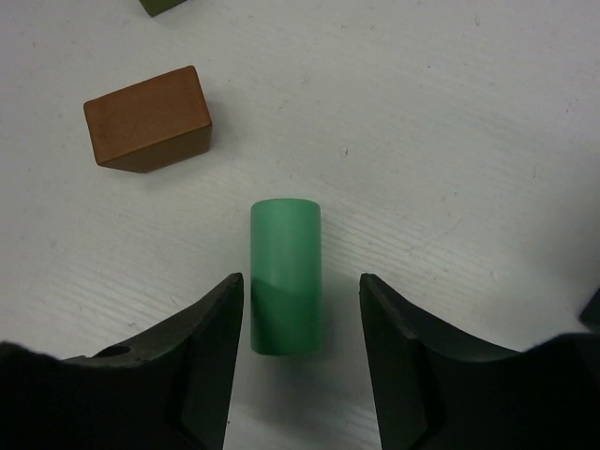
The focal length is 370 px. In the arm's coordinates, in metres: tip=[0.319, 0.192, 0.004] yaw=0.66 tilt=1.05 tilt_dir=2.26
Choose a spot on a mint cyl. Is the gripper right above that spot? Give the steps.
Mint cyl: pixel (286, 277)
Where the gripper would land: (304, 275)
Error right in the picture ≈ -0.005 m
Error up in the picture ≈ -0.001 m
Picture right, in the arm's axes = (cos(yaw), sin(yaw)) = (cos(0.66), sin(0.66)) = (0.790, 0.613)
Picture up, in the arm's axes = (-sin(yaw), cos(yaw)) = (-0.613, 0.790)
Move = error right × picture right + error up × picture up = -0.005 × (0.790, 0.613) + (-0.001) × (-0.613, 0.790) = (-0.003, -0.004) m
Target = tip + move = (0.319, 0.192) + (-0.003, -0.004) = (0.316, 0.188) m
Length of the move = √((-0.003)² + (-0.004)²) = 0.005 m
Lined up (within 0.02 m)? 0.005 < 0.02, so yes
